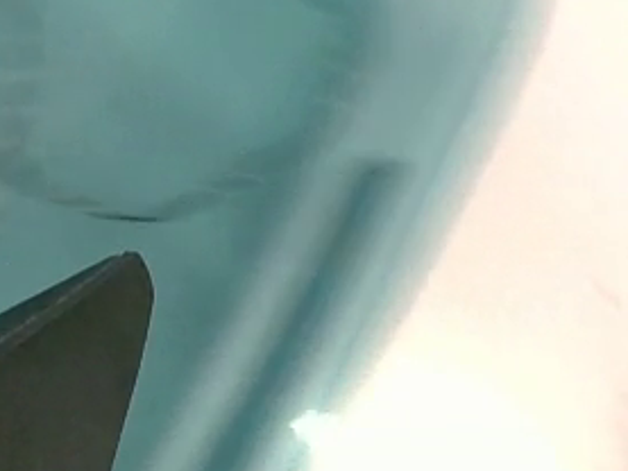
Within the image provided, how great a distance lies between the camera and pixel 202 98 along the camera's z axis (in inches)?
14.09

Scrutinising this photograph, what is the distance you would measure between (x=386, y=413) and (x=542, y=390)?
0.070m

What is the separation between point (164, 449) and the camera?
0.344 meters

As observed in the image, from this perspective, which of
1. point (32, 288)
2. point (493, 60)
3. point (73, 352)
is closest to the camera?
point (73, 352)

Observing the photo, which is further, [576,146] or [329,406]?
[576,146]

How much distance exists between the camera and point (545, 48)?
0.382m

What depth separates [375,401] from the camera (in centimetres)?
35.9

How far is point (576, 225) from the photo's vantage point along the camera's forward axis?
1.247 feet

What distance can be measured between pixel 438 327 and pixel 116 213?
0.137m

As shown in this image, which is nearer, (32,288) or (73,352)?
(73,352)

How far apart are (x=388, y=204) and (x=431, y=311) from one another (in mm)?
48

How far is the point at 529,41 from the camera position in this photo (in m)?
0.381

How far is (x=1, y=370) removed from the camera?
0.102 metres

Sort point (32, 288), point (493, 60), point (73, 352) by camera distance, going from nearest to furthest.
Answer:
point (73, 352) → point (32, 288) → point (493, 60)

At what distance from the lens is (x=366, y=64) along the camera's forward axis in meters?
0.366

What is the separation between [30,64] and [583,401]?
26.8 centimetres

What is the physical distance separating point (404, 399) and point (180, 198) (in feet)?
0.399

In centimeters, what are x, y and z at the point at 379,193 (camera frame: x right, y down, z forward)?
(2.5, -1.7, 36.5)

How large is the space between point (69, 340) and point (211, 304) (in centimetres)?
23.1

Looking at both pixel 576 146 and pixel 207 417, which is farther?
pixel 576 146

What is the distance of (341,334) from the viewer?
358 mm

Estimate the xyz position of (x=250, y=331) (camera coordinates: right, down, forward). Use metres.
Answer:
(-0.026, 0.038, 0.352)

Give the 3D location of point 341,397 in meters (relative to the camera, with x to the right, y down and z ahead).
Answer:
(0.009, 0.065, 0.357)
